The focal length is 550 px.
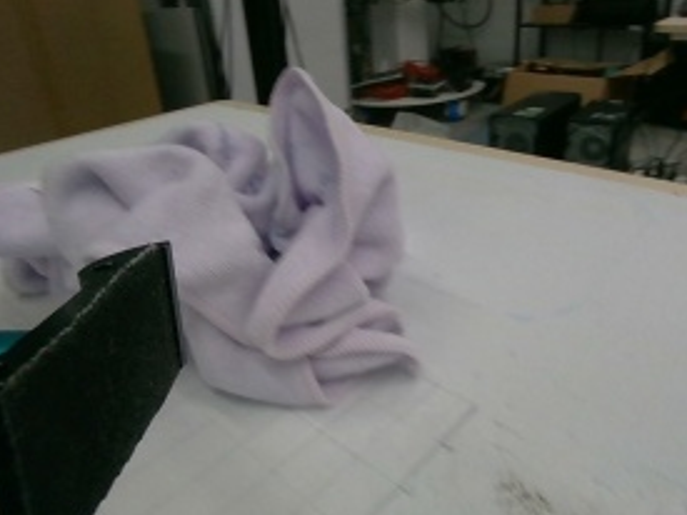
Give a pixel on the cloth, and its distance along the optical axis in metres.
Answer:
(248, 241), 0.227 metres

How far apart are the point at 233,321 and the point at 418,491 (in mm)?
95

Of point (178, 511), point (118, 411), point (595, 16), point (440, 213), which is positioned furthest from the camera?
point (595, 16)

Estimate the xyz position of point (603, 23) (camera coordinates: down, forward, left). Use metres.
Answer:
(-1.262, 2.793, -1.403)

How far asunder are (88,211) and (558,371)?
20.3cm

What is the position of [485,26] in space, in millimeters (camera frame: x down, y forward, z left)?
(-1436, 3269, -886)

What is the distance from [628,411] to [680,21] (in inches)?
55.26

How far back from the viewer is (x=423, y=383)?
8.76 inches

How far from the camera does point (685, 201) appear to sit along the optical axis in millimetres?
351

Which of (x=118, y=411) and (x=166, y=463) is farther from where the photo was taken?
(x=166, y=463)

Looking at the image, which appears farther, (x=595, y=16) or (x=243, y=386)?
(x=595, y=16)

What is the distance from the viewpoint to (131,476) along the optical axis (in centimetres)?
19.5

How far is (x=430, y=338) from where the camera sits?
0.249m

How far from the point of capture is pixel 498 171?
1.415ft

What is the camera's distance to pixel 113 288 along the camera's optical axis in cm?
7.7

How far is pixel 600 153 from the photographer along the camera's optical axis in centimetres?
169.2

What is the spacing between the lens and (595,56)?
9.721 ft

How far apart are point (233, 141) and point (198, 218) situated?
67 mm
